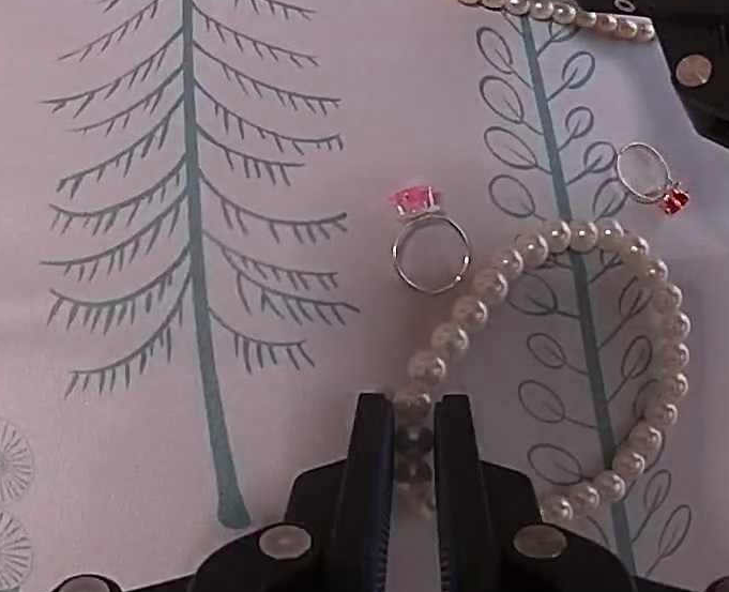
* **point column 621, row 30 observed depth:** 16.3 centimeters
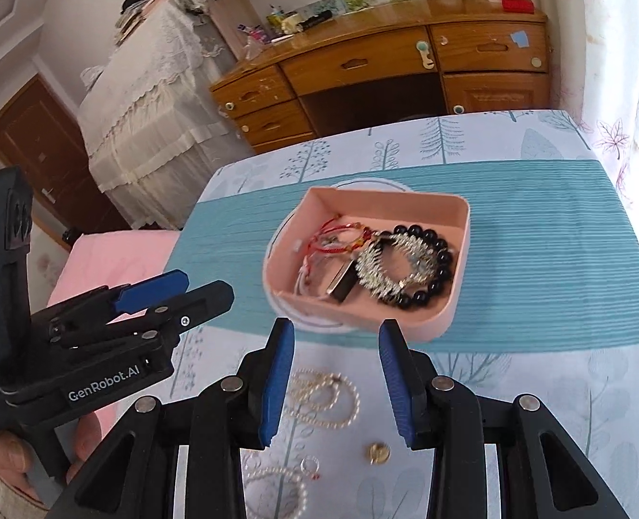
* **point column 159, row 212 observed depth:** 172.8 centimeters
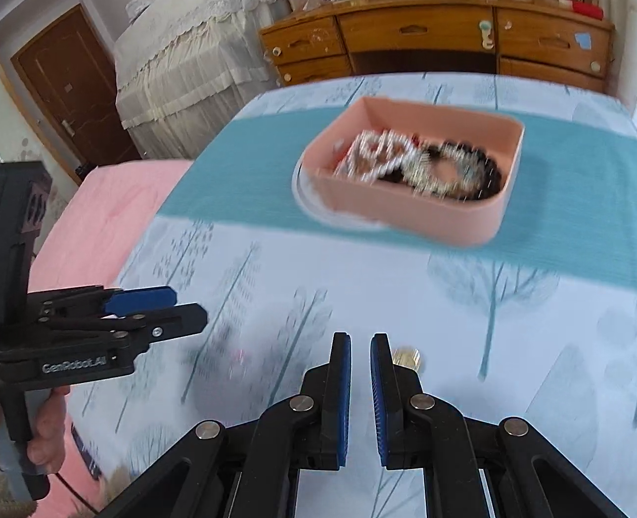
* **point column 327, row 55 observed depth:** 91.6 centimeters
